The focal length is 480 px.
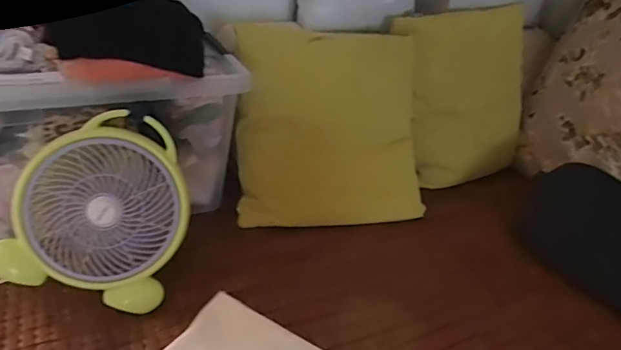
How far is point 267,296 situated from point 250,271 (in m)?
0.058

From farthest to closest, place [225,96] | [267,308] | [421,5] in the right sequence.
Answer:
[421,5]
[267,308]
[225,96]

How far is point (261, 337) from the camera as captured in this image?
2.031ft

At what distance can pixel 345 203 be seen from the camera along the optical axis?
3.262 feet

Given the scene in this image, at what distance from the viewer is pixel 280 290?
3.066 feet

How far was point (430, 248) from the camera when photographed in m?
0.980

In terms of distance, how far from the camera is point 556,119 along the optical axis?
1161 mm

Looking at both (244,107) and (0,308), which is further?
(244,107)

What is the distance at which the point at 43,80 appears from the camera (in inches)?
25.18

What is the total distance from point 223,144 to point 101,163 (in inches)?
9.90

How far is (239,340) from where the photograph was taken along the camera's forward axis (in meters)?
0.608

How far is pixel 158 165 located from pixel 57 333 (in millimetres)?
246

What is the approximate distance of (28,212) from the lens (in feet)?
1.963

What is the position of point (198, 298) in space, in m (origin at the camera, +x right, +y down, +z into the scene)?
(-0.160, 0.176, 0.681)

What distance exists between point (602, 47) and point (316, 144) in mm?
701

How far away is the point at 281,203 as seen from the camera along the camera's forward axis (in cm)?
96.7

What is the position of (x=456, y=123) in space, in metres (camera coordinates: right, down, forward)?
(0.345, -0.123, 1.126)

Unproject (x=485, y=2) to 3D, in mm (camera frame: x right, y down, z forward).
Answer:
(422, -416, 1154)

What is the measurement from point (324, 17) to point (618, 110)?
0.671 m

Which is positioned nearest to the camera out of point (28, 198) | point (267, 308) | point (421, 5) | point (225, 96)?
point (28, 198)

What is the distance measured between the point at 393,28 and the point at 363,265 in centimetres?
51.1

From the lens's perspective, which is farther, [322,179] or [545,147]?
[545,147]
